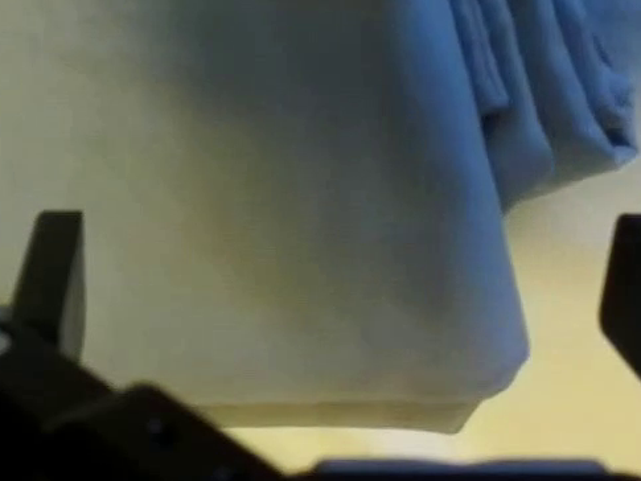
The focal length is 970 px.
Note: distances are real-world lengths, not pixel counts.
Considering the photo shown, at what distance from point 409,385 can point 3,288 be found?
11.4cm

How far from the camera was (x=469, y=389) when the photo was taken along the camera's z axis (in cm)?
21.2

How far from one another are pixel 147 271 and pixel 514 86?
99 millimetres

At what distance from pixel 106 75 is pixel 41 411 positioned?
0.479ft

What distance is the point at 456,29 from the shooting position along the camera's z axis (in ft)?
0.650

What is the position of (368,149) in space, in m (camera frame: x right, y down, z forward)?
(0.010, -0.019, 0.206)

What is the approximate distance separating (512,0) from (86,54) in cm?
10.0

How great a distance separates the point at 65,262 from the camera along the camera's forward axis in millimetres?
136

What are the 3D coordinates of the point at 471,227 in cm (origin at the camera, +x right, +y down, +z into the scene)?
(2.9, -0.3, 20.2)

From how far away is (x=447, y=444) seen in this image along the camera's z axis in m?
0.291

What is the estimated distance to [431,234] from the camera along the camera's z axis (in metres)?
0.204

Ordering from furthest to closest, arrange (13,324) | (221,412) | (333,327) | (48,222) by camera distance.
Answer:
(221,412) → (333,327) → (48,222) → (13,324)

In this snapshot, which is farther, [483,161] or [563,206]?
[563,206]

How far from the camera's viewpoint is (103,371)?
255 mm

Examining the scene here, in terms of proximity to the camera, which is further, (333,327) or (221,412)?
(221,412)

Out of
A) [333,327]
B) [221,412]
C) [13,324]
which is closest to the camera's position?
[13,324]

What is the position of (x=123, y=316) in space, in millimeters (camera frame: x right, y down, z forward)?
(-51, 20, 248)

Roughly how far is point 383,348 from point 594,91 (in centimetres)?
7.0

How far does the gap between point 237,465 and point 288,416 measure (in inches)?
5.92

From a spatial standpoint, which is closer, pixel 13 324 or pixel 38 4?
pixel 13 324

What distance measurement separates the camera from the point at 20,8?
0.764 feet

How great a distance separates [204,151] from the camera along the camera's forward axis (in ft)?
0.740

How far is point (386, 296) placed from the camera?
213 millimetres
